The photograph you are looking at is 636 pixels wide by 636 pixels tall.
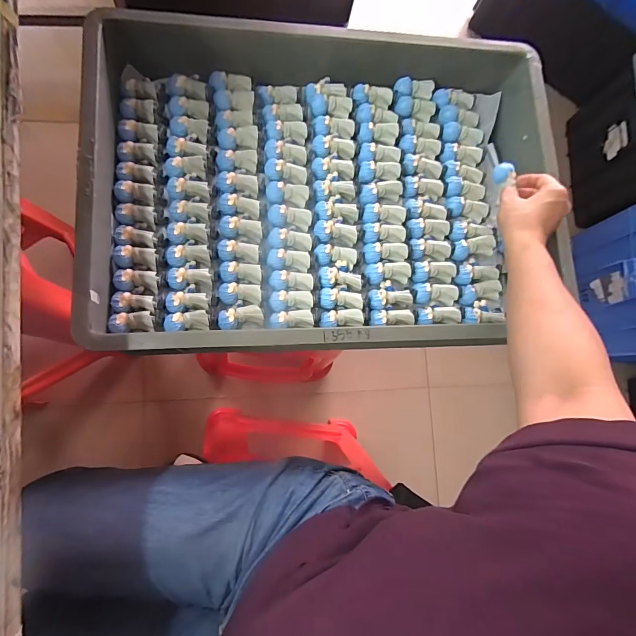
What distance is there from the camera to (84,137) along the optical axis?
408mm

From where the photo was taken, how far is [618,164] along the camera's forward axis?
114.6 centimetres

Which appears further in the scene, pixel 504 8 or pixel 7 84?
pixel 504 8

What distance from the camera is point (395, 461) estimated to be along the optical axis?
1048mm

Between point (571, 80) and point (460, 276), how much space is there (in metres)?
1.13

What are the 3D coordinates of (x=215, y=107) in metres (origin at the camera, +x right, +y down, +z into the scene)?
(-0.144, -0.287, 0.509)

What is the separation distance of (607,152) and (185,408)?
1.43 m

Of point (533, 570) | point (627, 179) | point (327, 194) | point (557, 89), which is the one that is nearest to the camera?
point (533, 570)

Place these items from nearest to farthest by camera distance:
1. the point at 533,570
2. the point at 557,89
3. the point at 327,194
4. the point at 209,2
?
the point at 533,570, the point at 327,194, the point at 209,2, the point at 557,89

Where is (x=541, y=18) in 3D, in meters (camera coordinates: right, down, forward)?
(0.644, -0.868, 1.178)

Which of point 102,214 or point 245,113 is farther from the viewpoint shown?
point 245,113

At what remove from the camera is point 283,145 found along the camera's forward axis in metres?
0.50

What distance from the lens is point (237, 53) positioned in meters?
0.52

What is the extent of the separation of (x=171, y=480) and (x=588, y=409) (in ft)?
1.32

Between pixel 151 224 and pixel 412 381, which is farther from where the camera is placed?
pixel 412 381

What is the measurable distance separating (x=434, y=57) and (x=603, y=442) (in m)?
0.55

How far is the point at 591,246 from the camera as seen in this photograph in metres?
1.20

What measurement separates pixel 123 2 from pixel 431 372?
1268 mm

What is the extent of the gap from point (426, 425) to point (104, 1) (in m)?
1.54

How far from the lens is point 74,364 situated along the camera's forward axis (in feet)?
2.56

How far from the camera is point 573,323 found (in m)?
0.35

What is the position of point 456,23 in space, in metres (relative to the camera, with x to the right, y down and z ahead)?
(0.481, -1.038, 1.408)

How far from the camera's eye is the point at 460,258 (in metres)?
0.53
